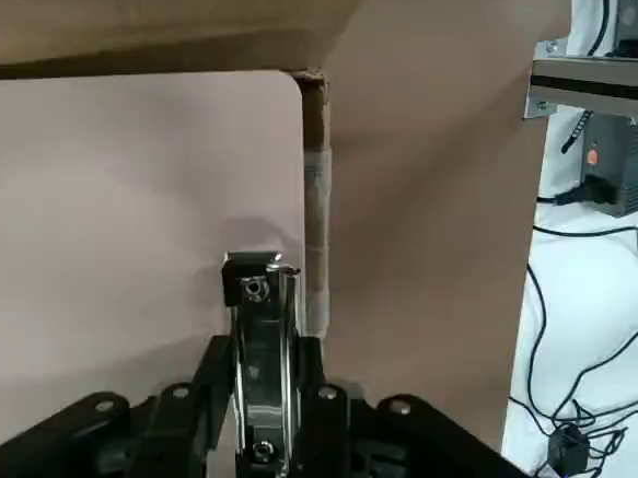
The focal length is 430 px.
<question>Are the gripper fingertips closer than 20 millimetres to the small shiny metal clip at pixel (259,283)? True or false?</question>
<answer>False</answer>
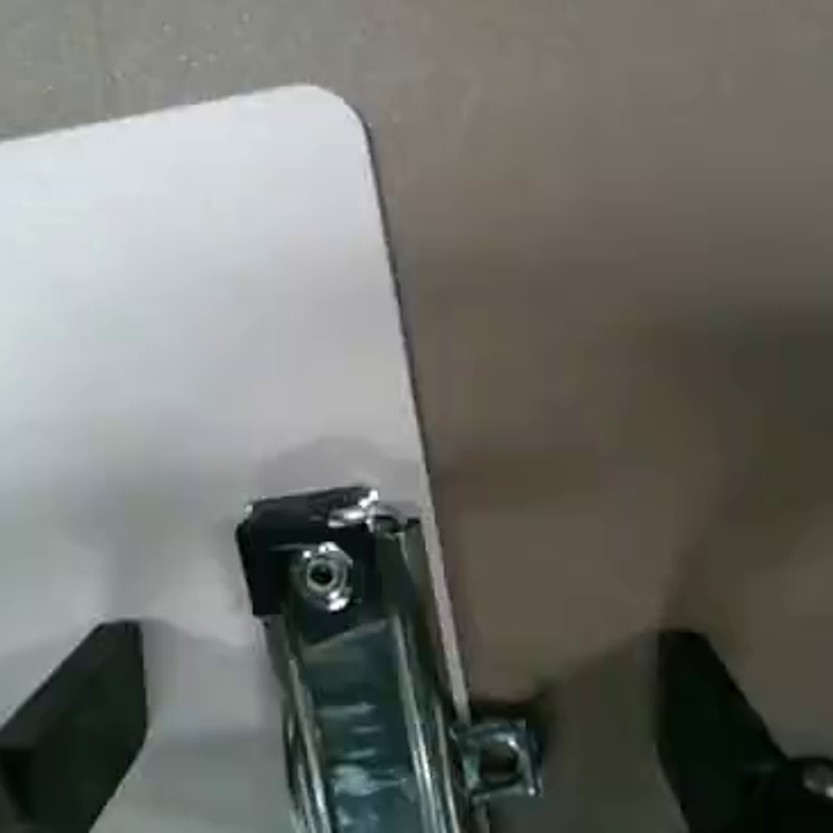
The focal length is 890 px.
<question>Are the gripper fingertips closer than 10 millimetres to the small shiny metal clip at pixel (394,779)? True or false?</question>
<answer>False</answer>
